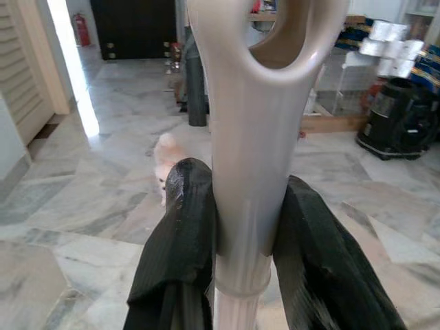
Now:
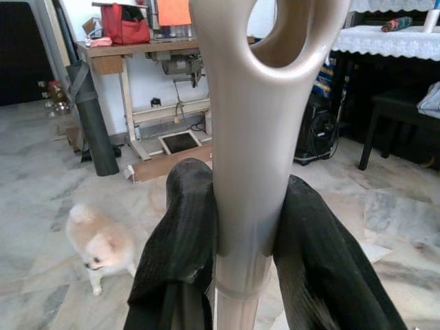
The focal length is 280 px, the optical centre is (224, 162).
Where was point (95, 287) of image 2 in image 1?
[163, 199]
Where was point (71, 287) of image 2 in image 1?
[148, 195]
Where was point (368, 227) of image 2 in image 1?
[430, 233]
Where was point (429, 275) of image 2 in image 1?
out of view
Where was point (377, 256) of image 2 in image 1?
[424, 260]
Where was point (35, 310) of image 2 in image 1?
[122, 201]
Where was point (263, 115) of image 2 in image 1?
moved
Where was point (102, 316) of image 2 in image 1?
hidden
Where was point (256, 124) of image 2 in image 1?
moved
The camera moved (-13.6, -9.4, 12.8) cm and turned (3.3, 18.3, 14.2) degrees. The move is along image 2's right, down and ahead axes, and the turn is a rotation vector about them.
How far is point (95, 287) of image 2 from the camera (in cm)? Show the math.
In image 1: (163, 199)
Lens distortion: small
Corrected for the turn = (163, 199) rotated by (-3.3, -18.3, -14.2) degrees = (74, 249)
Disparity in y = 249 - 287 = -38 px
Pixels from centre = 249 - 162 = 87 px
Depth = (focal length * move down - pixels from centre * move ahead) / disparity = (280 * (-9.4) - 87 * 12.8) / (-38) = (-2632 - 1113.6) / (-38) = -3745.6 / (-38) = 98.6 cm
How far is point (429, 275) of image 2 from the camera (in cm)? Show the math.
In image 1: out of view, so can't triangulate
Estimated depth ≈ 102.5 cm
